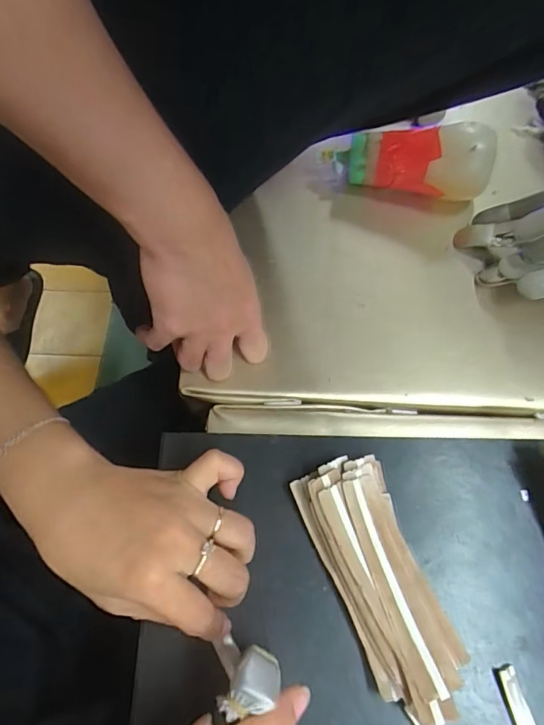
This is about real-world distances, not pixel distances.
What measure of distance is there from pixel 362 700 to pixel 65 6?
0.357m

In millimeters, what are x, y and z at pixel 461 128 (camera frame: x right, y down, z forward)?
(166, -206, 401)

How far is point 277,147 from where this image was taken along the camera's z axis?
0.295m

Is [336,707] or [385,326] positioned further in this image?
[385,326]

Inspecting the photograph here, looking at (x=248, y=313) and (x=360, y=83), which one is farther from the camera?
(x=248, y=313)

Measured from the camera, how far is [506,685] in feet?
0.857

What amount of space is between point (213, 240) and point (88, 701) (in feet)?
1.234

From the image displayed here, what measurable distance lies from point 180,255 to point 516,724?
0.330m

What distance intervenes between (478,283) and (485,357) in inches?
2.75

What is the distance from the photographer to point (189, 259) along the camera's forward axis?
11.13 inches

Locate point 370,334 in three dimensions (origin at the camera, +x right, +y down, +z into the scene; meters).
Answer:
(0.082, -0.024, 0.382)

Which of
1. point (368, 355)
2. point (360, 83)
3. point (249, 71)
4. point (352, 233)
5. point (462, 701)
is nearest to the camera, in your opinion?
point (249, 71)

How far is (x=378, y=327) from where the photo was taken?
38.4 centimetres

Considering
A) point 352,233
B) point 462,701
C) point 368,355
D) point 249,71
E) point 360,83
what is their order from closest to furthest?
point 249,71 → point 360,83 → point 462,701 → point 368,355 → point 352,233

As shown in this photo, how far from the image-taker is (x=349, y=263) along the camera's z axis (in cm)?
40.6

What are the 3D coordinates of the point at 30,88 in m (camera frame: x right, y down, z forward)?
(-0.093, -0.106, 0.176)

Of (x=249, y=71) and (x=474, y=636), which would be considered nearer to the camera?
(x=249, y=71)

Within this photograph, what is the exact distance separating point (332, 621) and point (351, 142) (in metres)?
0.401

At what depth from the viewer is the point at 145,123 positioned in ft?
0.701

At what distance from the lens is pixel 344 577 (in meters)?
0.275

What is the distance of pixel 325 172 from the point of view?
1.505 feet

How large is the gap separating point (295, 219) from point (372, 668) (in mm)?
355

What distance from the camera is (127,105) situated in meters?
0.203
